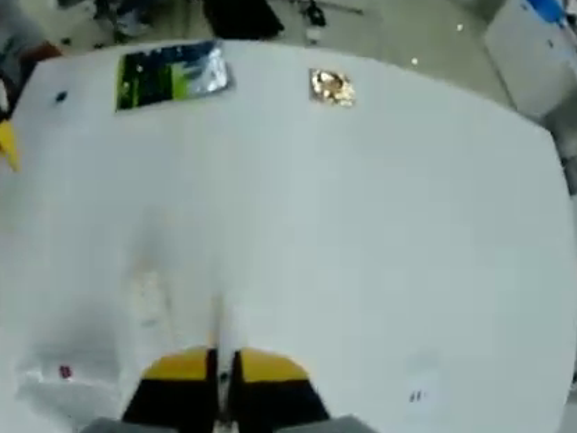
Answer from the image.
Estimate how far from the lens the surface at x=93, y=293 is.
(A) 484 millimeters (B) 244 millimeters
B
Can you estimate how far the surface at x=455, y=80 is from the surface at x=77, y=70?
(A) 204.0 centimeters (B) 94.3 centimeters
A
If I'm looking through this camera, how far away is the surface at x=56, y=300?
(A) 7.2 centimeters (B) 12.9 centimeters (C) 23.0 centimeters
C
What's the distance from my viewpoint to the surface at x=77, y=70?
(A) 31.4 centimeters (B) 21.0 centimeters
A
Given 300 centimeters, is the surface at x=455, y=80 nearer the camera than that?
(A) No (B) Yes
B
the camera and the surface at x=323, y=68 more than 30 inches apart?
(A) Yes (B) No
B
